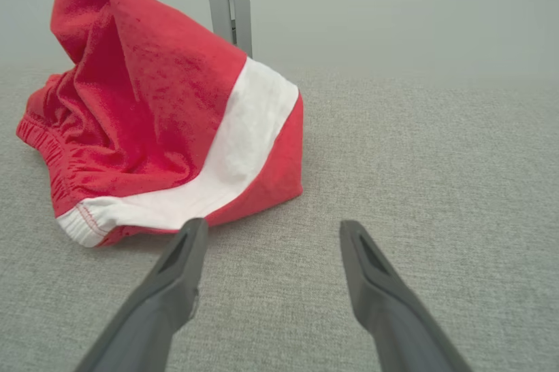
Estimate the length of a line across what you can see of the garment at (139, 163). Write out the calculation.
True span ≈ 12.8 cm
Endpoints: (96, 245), (210, 32)
Span in pixels = √((210 − 96)² + (245 − 32)²) = 242 px
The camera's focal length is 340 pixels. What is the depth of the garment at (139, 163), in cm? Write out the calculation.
Distance = focal length × true span ÷ span in pixels = 340 × 12.8 ÷ 242 = 18.0 cm
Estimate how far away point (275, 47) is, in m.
0.680
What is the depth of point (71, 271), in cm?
18.0
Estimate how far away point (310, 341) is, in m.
0.150
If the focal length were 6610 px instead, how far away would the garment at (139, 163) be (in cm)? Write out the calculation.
Distance = focal length × true span ÷ span in pixels = 6610 × 12.8 ÷ 242 = 349.6 cm
